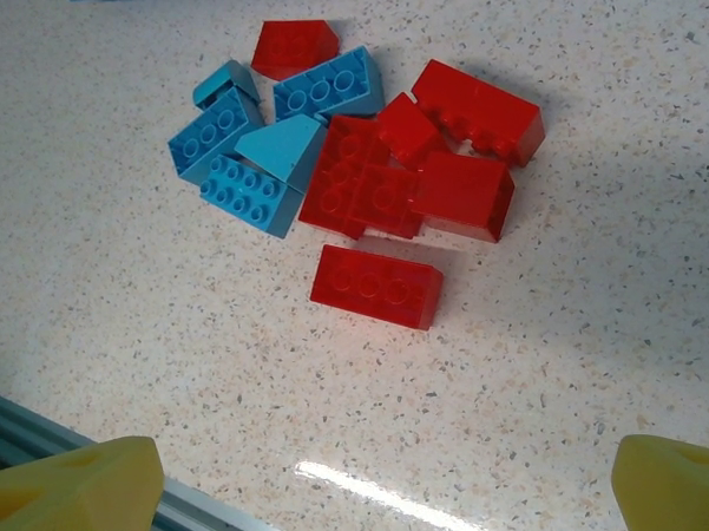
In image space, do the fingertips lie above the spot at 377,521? Yes.
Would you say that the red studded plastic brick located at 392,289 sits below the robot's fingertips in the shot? No.
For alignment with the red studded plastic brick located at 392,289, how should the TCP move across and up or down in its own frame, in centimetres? The alignment correction needed for the red studded plastic brick located at 392,289 in the gripper frame is 0.4 cm to the right and 3.1 cm down.
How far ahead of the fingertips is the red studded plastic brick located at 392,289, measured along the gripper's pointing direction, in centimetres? In the gripper's forward direction, the gap from the tips to the red studded plastic brick located at 392,289 measures 14.0 cm.
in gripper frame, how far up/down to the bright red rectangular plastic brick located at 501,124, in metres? For the arm to point straight at the bright red rectangular plastic brick located at 501,124, its up/down shift in the gripper frame is 0.046 m up.
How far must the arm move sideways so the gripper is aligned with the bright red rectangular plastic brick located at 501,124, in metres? The side-to-side move that centers the gripper on the bright red rectangular plastic brick located at 501,124 is 0.055 m to the right.
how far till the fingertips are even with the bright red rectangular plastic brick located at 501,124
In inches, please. For the fingertips to be even with the bright red rectangular plastic brick located at 501,124, the arm must advance 6.2 in.
